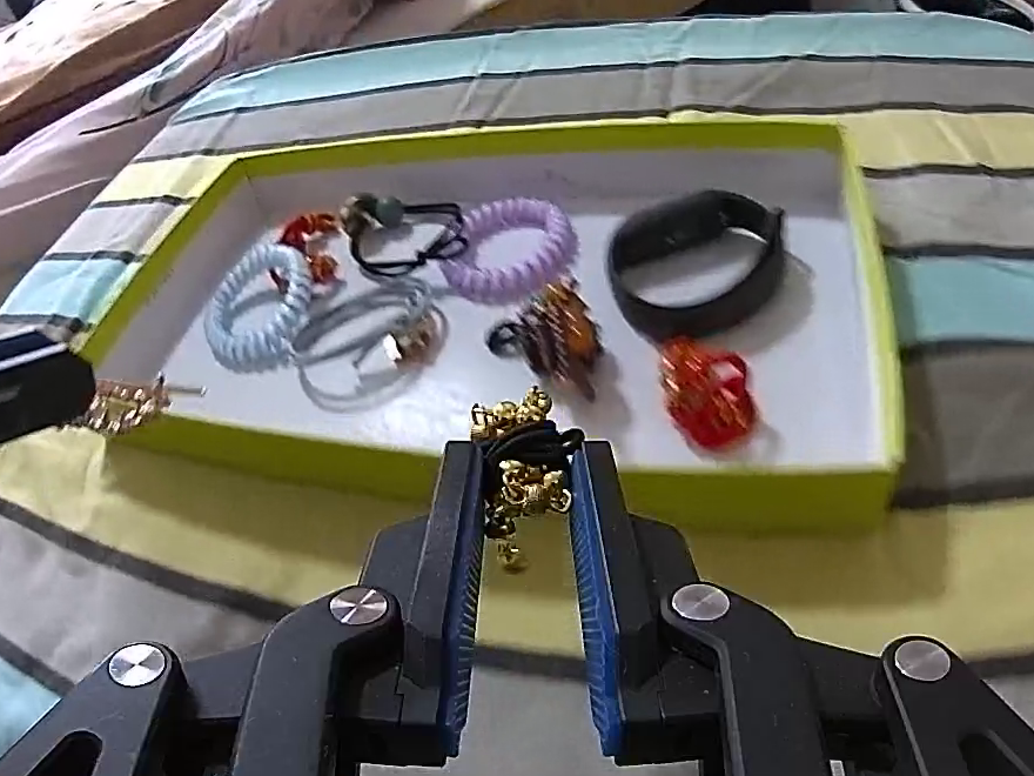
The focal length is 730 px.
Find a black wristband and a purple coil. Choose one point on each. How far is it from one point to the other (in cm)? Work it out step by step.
Black wristband: at (685, 223), depth ≈ 25.4 cm
Purple coil: at (476, 282), depth ≈ 26.4 cm
Gap across the image ≈ 7.8 cm
Depth gap = 26.4 - 25.4 = 1.0 cm
Distance = √(gap across the image² + depth gap²) = √(7.8² + 1.0²) = 7.9 cm
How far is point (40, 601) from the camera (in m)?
0.200
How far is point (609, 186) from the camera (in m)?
0.292
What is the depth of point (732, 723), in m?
0.060
